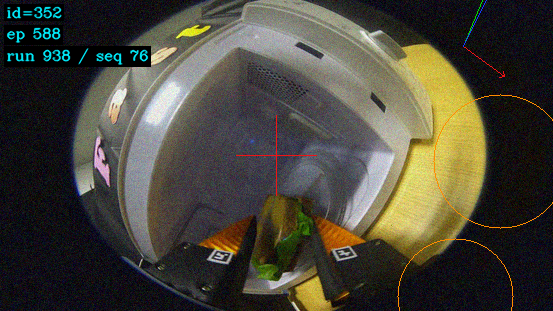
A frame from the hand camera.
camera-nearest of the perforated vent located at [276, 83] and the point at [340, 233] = the point at [340, 233]
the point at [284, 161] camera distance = 35.7cm
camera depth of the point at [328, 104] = 11.0cm
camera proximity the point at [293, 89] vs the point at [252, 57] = the point at [252, 57]
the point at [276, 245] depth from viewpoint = 9.2cm
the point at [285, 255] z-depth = 9.0cm
